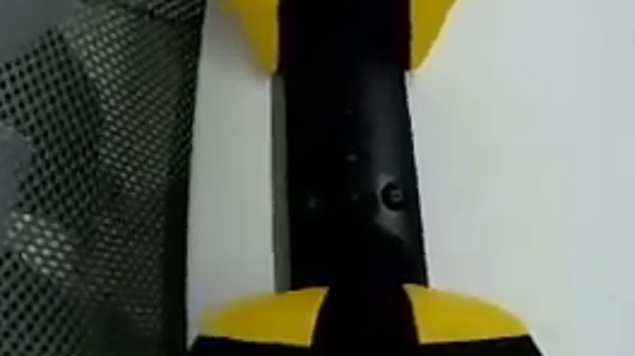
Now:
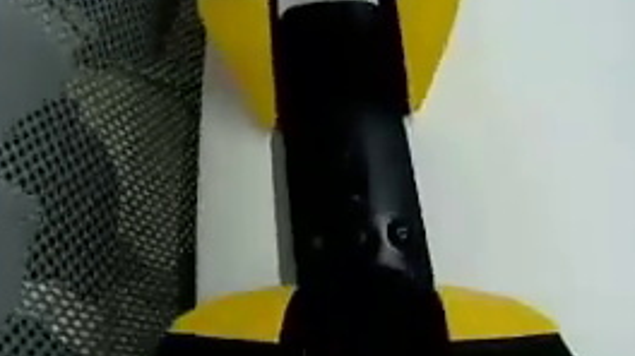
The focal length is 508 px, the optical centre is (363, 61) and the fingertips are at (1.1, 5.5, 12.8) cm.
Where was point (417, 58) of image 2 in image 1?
[423, 16]
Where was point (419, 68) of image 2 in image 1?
[424, 26]
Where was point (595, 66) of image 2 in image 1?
[596, 41]
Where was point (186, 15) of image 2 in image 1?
out of view
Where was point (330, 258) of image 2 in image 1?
[324, 219]
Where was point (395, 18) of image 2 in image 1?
out of view
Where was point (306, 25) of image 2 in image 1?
out of view
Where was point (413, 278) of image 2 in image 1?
[404, 243]
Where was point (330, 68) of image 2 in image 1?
[336, 21]
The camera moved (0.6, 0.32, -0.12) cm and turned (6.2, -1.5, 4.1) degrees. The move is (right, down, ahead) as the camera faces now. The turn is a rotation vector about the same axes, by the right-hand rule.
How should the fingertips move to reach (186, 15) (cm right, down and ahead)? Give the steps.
Match in image 1: out of view, so can't triangulate
Depth ≈ 20.3 cm
Right of the camera ≈ -7.4 cm
Down from the camera ≈ -1.9 cm
Offset = (right, down, depth) - fingertips = (-7.4, -1.9, 20.3) - (1.1, 5.5, 12.8) = (-8.5, -7.4, 7.5) cm
Between the fingers? no
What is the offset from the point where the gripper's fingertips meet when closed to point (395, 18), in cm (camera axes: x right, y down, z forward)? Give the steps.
Match in image 1: out of view, so can't triangulate
Depth ≈ 15.3 cm
Right of the camera = (x - centre x) · depth / focal length = (395 - 363) · 15.3 / 508 = 1.0 cm
Down from the camera = (y - centre y) · depth / focal length = (18 - 61) · 15.3 / 508 = -1.3 cm
Offset = (right, down, depth) - fingertips = (1.0, -1.3, 15.3) - (1.1, 5.5, 12.8) = (-0.1, -6.8, 2.5) cm
Between the fingers? no
